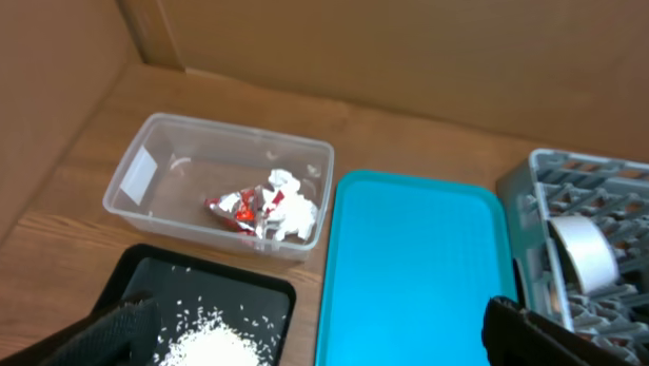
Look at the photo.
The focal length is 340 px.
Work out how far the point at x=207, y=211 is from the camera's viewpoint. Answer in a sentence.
The distance between the camera and the point at x=207, y=211 comes out to 58.9 cm.
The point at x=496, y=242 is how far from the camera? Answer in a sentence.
The image puts the point at x=496, y=242 at a depth of 59.8 cm.
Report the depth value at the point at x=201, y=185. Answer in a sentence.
The point at x=201, y=185 appears at a camera distance of 61.3 cm.
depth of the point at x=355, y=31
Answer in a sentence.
Along the camera's viewing axis, the point at x=355, y=31 is 60.4 cm out.
